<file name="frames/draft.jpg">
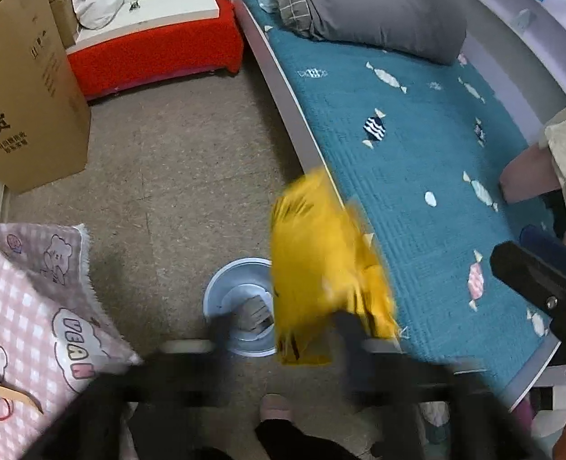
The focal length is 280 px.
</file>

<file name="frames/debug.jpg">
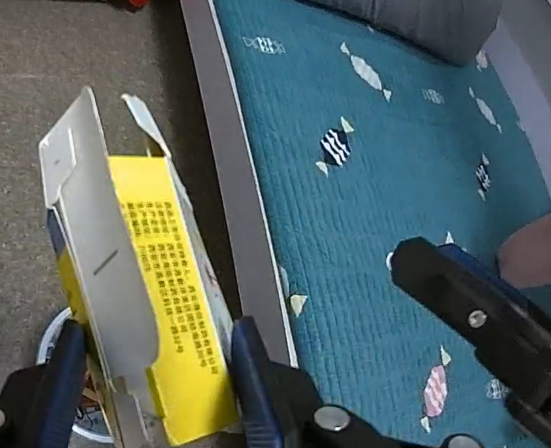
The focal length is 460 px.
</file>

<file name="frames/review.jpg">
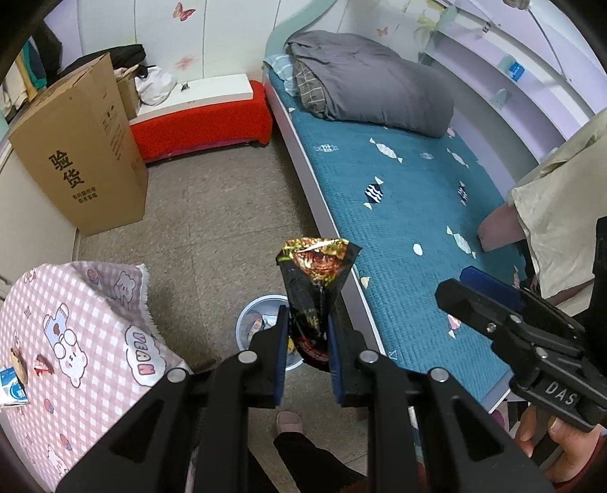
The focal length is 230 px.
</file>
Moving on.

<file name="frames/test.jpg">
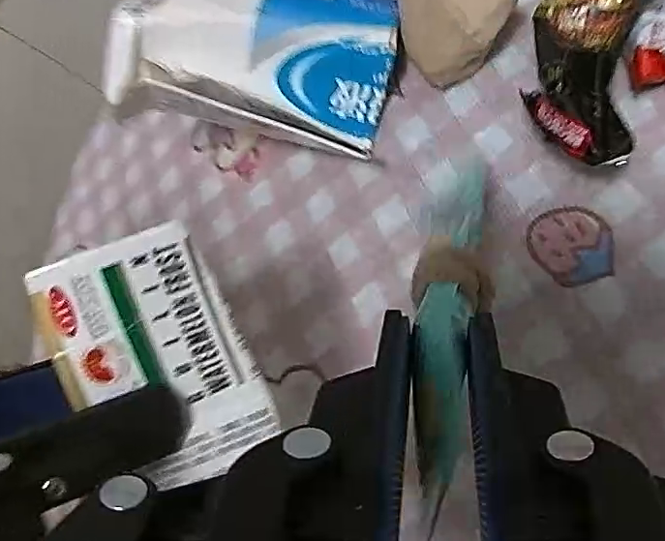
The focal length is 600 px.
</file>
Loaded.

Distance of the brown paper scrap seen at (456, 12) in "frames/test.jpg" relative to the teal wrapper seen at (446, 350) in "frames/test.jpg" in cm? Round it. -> Measured point to point, the teal wrapper seen at (446, 350) in "frames/test.jpg" and the brown paper scrap seen at (456, 12) in "frames/test.jpg" are 15 cm apart.
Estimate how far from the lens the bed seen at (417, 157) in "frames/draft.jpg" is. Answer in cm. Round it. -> Along the camera's viewing axis, the bed seen at (417, 157) in "frames/draft.jpg" is 70 cm out.
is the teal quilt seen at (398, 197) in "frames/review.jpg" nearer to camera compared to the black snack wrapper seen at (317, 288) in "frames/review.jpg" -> Nope
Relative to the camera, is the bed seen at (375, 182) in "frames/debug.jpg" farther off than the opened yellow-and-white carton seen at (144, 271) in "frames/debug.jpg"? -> Yep
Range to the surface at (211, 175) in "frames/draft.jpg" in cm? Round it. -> From where the picture was taken, the surface at (211, 175) in "frames/draft.jpg" is about 104 cm away.
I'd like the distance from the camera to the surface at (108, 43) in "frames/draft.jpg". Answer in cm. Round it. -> The camera's distance to the surface at (108, 43) in "frames/draft.jpg" comes out to 77 cm.
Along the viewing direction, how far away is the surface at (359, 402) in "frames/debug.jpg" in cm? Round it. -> Judging by eye, the surface at (359, 402) in "frames/debug.jpg" is 69 cm from the camera.
